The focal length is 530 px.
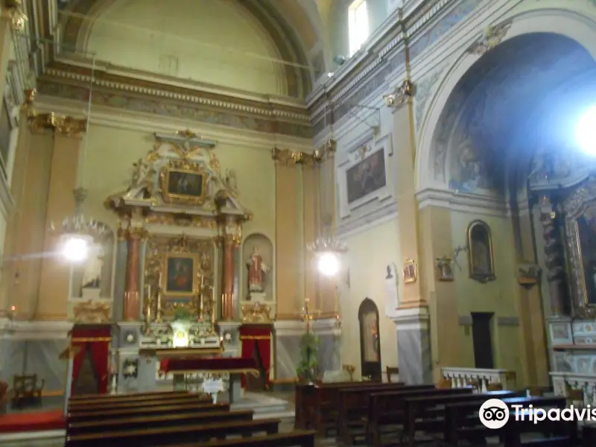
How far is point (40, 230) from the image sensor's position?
440 inches

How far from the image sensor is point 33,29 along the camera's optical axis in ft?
32.4

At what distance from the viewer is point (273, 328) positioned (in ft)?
42.0

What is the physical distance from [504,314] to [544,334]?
0.81 metres

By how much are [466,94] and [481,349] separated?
4.67 metres

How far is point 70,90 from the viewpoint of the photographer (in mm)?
12042

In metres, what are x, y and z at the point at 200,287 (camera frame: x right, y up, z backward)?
(-2.28, -1.52, -12.43)

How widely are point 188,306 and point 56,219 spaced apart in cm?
342

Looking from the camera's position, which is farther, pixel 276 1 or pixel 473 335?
pixel 276 1

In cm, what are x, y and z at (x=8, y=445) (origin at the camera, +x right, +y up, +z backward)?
(-361, -278, -667)

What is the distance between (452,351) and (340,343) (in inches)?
140

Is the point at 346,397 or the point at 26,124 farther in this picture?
the point at 26,124

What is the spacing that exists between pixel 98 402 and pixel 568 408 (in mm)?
4872

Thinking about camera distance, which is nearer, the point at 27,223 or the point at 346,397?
the point at 346,397

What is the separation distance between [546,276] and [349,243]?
4.27 metres

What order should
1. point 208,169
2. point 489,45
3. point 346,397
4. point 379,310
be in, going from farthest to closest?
point 208,169 → point 379,310 → point 489,45 → point 346,397

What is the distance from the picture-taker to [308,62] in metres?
14.4

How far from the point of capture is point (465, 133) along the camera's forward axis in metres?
9.81

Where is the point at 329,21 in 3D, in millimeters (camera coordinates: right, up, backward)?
(817, 5186, -13523)

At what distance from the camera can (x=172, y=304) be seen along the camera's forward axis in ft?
39.7

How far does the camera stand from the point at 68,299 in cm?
1117

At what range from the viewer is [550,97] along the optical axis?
9710 mm

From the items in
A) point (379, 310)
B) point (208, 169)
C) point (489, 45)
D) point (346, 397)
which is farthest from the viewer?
point (208, 169)
